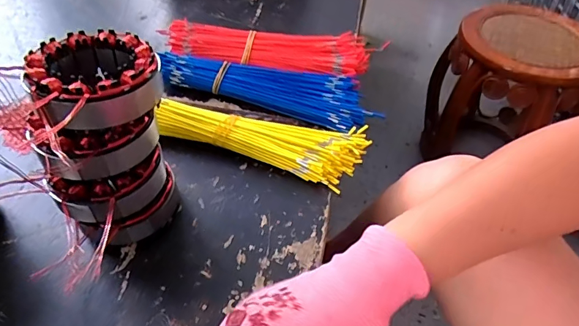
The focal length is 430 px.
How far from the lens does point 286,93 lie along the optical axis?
19.14 inches

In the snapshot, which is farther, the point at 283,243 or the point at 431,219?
the point at 283,243

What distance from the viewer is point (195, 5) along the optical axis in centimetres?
66.2

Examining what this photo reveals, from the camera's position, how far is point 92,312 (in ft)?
1.079

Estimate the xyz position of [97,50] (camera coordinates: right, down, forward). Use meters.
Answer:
(-0.144, -0.084, 0.320)

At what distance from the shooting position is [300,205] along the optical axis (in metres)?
0.397

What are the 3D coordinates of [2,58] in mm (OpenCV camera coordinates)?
(-369, -134, 549)

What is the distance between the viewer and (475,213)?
26.0cm

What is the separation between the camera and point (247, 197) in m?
0.405

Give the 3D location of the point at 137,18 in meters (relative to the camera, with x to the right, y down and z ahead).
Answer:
(-0.228, -0.216, 0.638)

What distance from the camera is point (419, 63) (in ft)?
5.095

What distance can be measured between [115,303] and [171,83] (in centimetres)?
26.2

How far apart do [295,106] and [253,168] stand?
0.094 metres

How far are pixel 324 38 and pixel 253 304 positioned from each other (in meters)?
0.394

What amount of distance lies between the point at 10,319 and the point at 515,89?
0.931m

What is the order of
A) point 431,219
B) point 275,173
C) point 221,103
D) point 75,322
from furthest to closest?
point 221,103 → point 275,173 → point 75,322 → point 431,219

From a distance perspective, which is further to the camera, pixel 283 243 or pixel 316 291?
pixel 283 243

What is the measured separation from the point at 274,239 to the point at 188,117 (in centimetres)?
16.0

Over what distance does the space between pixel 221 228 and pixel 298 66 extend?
23.3cm

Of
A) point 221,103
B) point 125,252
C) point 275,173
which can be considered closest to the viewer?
point 125,252

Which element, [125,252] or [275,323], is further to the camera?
[125,252]

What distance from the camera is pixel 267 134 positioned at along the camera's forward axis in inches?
16.93

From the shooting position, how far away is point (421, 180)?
1.312ft
